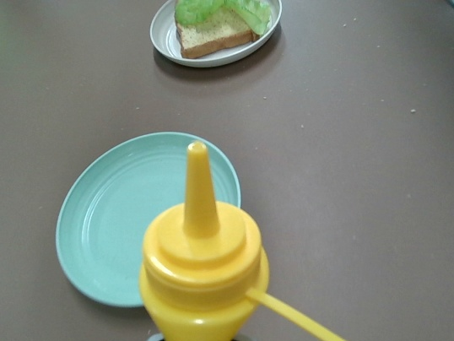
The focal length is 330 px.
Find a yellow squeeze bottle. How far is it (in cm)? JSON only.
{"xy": [204, 253], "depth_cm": 9.7}
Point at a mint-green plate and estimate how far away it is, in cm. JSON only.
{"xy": [134, 181], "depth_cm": 37.9}
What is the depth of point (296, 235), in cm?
32.2
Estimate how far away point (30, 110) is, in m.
0.489
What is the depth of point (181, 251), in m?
0.098
